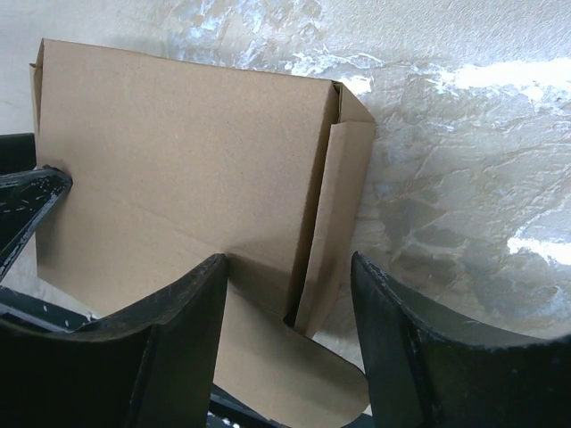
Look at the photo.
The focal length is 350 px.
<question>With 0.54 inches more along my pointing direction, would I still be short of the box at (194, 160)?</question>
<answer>yep</answer>
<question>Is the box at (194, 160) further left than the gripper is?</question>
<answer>yep</answer>
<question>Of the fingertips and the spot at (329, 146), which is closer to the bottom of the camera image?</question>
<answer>the fingertips</answer>
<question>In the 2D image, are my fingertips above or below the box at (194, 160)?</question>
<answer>below</answer>
